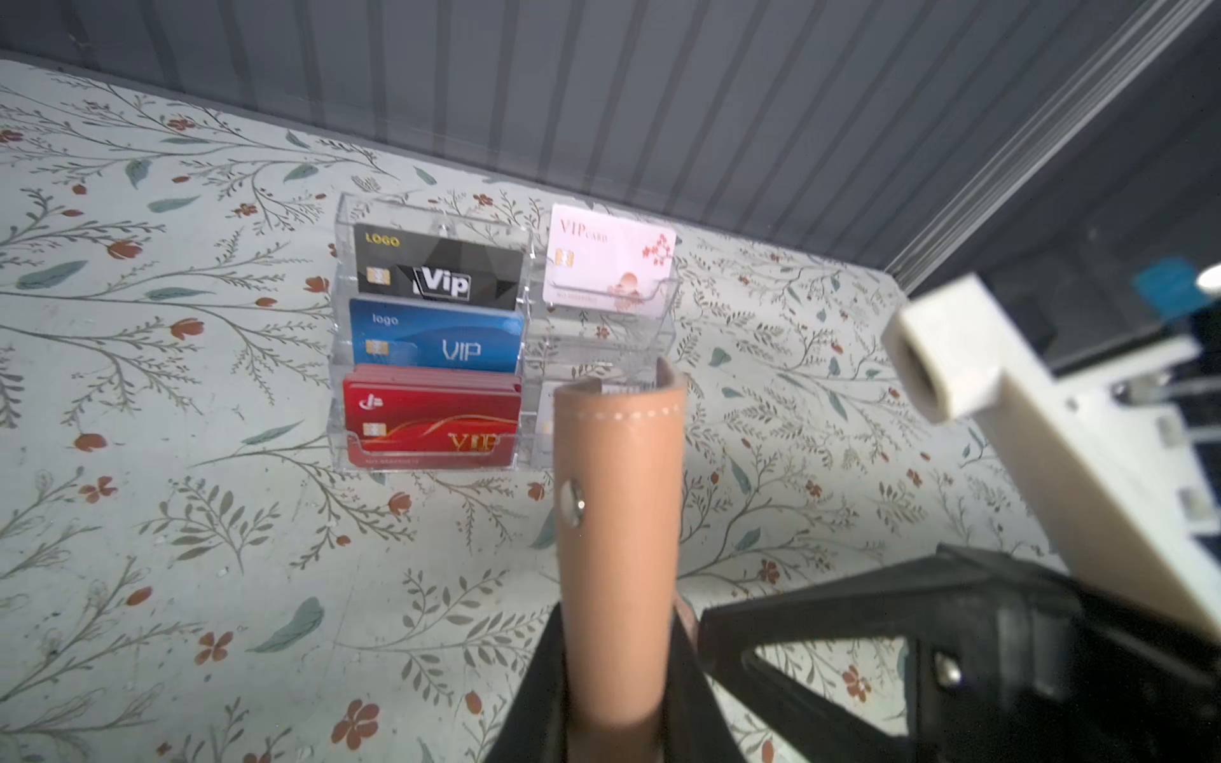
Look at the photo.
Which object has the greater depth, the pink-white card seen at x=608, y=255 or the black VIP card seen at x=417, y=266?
The pink-white card, by depth.
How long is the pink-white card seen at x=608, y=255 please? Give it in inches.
3.4in end to end.
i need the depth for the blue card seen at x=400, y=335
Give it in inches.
I'd estimate 9.2in.
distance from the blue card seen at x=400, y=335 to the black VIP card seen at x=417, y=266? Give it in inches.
Approximately 1.5in.
